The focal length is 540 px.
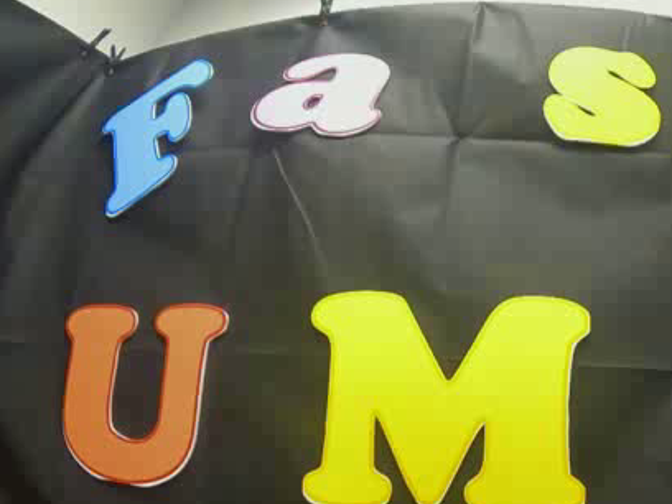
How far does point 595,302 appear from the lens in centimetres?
62.1

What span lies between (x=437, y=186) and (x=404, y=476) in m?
0.47

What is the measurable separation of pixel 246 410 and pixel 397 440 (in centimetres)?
22.0

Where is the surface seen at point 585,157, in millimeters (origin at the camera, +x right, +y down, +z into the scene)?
(364, -184, 746)

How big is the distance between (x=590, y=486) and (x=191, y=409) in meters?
0.56

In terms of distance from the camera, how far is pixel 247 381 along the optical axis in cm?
71.1

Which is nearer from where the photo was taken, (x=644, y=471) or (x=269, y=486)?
(x=644, y=471)

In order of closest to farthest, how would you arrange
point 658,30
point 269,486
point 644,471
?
point 644,471
point 269,486
point 658,30

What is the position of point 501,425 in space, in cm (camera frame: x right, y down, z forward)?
(19.6, 23.6, 57.8)

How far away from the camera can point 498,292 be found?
2.188ft

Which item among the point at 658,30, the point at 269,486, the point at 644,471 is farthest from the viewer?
the point at 658,30

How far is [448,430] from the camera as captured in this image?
59.7cm

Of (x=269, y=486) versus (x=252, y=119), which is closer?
(x=269, y=486)

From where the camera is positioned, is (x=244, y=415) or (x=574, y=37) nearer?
(x=244, y=415)

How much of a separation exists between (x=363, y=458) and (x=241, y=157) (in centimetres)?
58.6

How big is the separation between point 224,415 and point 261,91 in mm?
646

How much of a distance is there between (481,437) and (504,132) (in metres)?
0.53

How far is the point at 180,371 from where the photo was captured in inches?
29.59

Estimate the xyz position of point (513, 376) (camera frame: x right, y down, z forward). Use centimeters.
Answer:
(21.6, 17.2, 60.2)

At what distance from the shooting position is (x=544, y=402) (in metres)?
0.57

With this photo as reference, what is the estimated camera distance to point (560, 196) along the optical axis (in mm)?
720

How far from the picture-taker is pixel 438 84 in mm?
884

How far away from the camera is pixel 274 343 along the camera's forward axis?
726 millimetres
